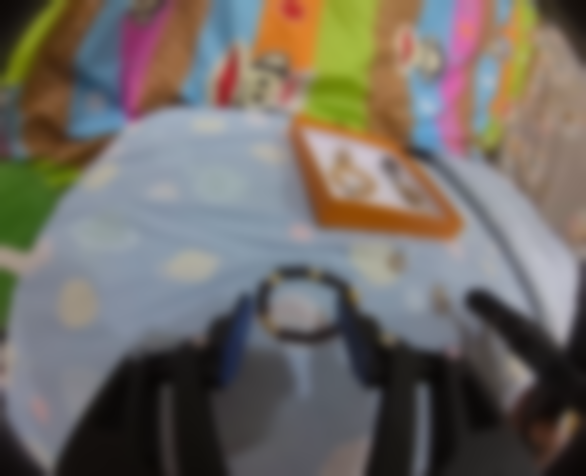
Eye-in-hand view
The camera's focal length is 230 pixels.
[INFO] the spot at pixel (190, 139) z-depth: 241 mm
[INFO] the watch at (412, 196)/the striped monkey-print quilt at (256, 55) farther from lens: the striped monkey-print quilt
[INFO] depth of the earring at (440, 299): 172 mm
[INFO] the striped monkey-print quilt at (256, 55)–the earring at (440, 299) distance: 479 mm
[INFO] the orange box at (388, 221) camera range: 202 mm
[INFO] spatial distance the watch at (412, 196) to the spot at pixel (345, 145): 144 mm
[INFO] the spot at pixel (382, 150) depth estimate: 365 mm
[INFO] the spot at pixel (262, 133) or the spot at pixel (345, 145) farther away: the spot at pixel (345, 145)
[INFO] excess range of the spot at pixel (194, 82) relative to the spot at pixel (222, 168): 111 mm
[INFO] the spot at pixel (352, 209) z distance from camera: 183 mm
